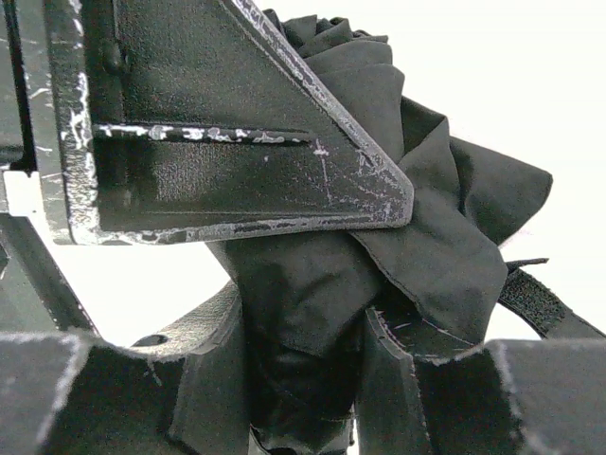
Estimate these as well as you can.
distant one of the point at <356, 186>, the point at <129, 70>: The point at <356, 186>.
the point at <577, 264> camera distance: 14.2 cm.
the point at <425, 325> or the point at <100, 315> in front: The point at <425, 325>.
depth reading for the point at <368, 323>: 9.5 cm.
d(the point at <577, 264>, the point at <129, 70>): 16.3 cm.
real distance the point at <425, 325> to the point at <356, 186>: 4.1 cm.
the point at <352, 376> distance to camera: 11.6 cm.
